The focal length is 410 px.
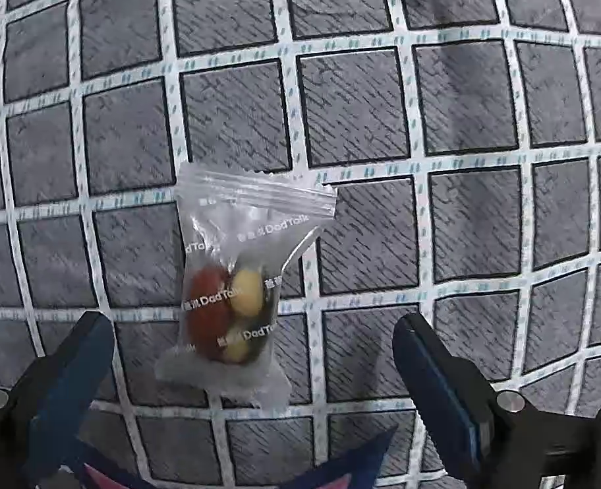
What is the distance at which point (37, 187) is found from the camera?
157 mm

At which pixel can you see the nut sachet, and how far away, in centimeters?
[240, 276], 16.1 centimeters

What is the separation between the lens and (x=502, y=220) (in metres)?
0.16

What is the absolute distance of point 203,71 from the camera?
148 millimetres

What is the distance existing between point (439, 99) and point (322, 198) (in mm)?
62

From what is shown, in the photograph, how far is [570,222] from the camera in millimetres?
155

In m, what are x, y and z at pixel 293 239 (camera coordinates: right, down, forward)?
(-0.003, -0.002, 0.159)

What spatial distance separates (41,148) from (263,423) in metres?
0.16

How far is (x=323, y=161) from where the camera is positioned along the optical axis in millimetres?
154

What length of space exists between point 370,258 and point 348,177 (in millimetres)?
33

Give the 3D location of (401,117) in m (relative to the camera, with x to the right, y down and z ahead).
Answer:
(0.040, -0.048, 0.151)

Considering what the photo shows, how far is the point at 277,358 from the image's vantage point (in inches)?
6.65

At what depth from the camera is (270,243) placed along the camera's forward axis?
0.522 ft

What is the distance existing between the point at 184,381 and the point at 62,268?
0.08 m

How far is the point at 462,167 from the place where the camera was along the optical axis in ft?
0.50
